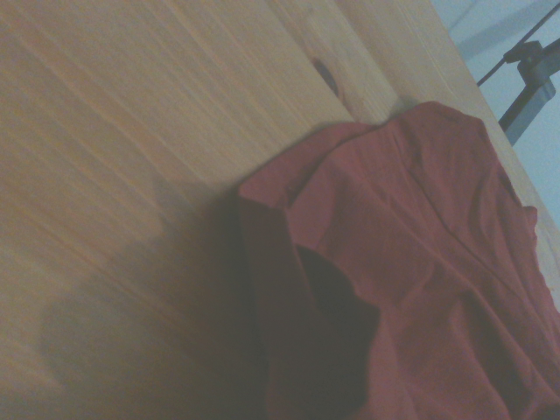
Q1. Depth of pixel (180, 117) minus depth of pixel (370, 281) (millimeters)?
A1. around -42 millimetres

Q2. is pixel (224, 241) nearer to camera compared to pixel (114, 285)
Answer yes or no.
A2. no

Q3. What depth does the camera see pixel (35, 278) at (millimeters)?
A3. around 99 millimetres

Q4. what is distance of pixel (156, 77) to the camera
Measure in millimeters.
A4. around 141 millimetres

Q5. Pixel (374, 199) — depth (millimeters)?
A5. around 195 millimetres

